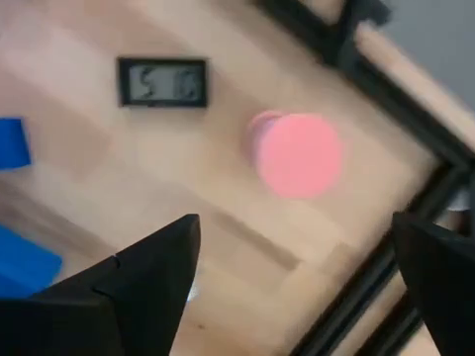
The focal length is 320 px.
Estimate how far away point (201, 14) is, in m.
0.235
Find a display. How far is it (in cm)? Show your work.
Pixel: (163, 81)
Edge pixels: (118, 82), (207, 82)
Span in the image = 207 - 118 = 89 px
Actual span ≈ 6.2 cm
Distance = focal length · actual span / span in the image = 320 · 6.2 / 89 = 22.3 cm
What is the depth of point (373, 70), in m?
0.240
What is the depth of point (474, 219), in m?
0.272
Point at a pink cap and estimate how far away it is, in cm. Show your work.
Pixel: (296, 152)
Edge pixels: (293, 197), (297, 114)
Span in the image = √((297 - 293)² + (197 - 114)²) = 83 px
Actual span ≈ 4.2 cm
Distance = focal length · actual span / span in the image = 320 · 4.2 / 83 = 16.2 cm
